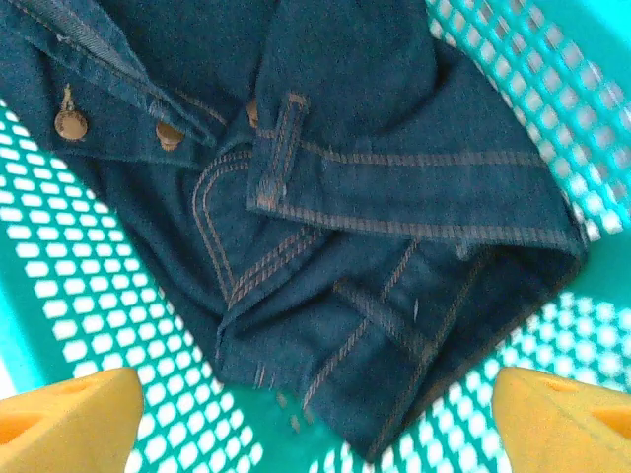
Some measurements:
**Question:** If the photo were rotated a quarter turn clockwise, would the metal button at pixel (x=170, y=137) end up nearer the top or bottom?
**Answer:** top

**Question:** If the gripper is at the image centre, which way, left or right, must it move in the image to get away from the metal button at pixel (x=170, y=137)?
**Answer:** right

